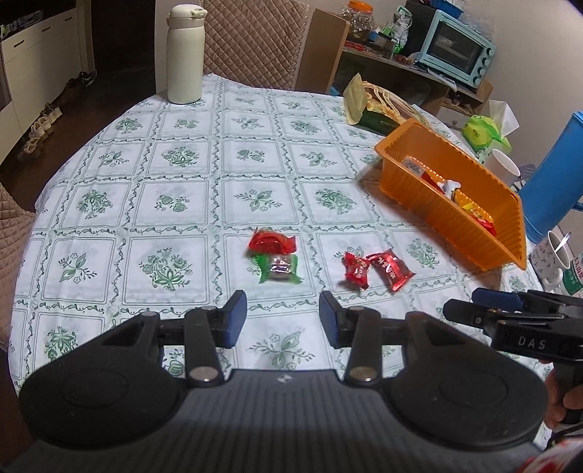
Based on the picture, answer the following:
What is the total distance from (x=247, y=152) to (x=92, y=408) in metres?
0.37

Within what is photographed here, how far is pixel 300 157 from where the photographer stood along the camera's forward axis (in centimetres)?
38.9

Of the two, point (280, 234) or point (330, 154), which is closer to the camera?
point (280, 234)

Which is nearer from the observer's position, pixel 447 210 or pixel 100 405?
pixel 100 405

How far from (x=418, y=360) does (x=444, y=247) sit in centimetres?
33.0

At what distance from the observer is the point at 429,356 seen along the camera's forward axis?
61mm

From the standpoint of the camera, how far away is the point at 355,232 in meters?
0.32

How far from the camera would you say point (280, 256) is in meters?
0.26

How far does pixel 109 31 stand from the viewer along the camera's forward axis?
1.75 metres

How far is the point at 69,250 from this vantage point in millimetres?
227

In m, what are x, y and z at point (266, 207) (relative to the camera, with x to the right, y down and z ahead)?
(-0.020, -0.026, 0.314)

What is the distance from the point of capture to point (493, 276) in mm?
318

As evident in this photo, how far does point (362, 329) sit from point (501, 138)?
0.78m

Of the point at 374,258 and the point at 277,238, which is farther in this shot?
the point at 374,258

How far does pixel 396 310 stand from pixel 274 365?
0.14m

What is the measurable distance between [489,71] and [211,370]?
1.65 metres

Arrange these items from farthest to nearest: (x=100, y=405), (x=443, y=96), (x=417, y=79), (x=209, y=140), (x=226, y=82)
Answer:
(x=417, y=79), (x=443, y=96), (x=226, y=82), (x=209, y=140), (x=100, y=405)

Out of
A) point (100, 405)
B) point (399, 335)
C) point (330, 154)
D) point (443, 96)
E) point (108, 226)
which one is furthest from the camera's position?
point (443, 96)

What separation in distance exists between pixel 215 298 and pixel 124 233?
12.5cm

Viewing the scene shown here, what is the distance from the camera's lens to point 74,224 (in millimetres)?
246

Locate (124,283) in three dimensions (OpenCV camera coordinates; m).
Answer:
(-0.153, 0.051, 0.224)

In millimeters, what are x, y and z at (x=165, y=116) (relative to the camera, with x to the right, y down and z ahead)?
(-199, -191, 399)

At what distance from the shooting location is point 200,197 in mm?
307
